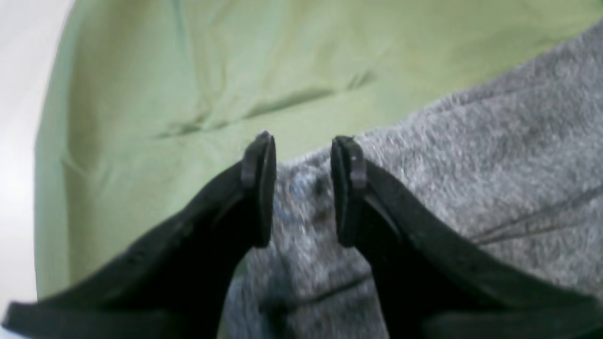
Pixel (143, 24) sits 9.5 inches from the camera.
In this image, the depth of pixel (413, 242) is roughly 2.4 inches.
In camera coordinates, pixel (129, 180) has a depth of 7.8 inches.
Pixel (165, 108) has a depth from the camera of 8.4 inches.
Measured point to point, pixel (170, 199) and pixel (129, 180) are 1.5 inches apart.
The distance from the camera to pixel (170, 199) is 7.5 inches.
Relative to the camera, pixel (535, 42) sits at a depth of 7.9 inches.
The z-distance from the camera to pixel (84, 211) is 7.6 inches.
